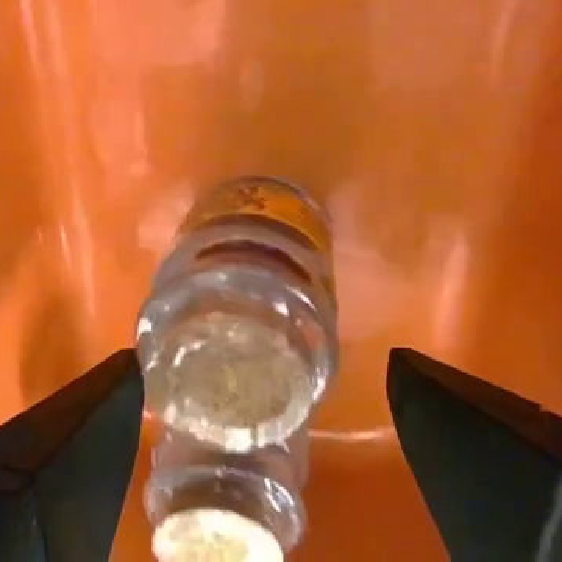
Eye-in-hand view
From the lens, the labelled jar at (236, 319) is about 9.2 centimeters away.
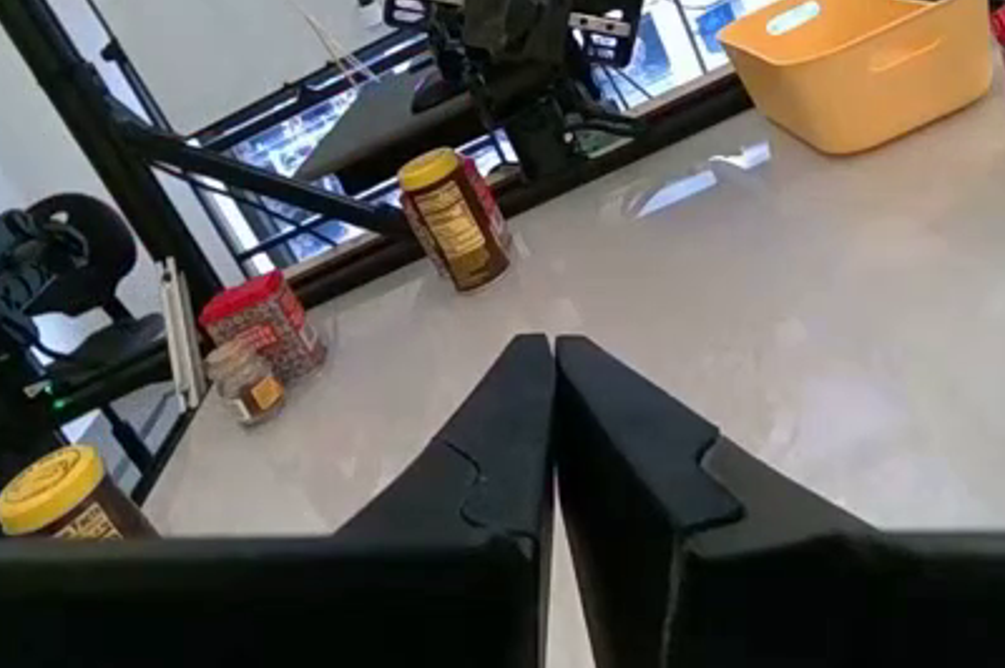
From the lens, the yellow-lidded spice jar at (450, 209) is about 62.7 centimeters away.
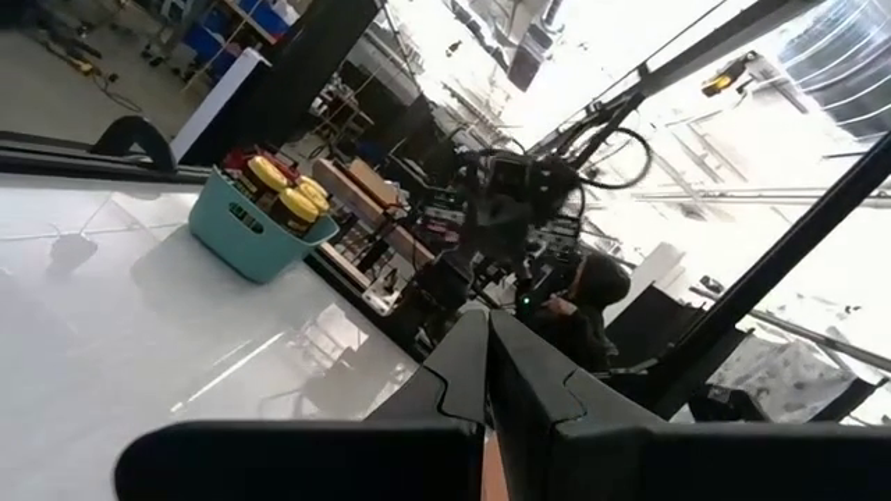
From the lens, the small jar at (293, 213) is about 52.2 centimeters away.
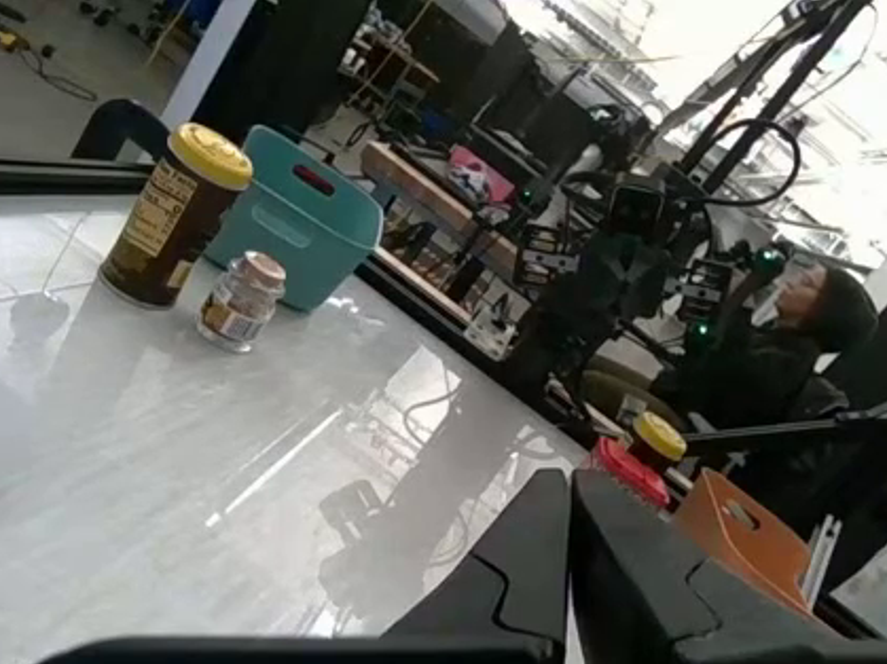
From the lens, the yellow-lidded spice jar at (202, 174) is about 40.2 centimeters away.
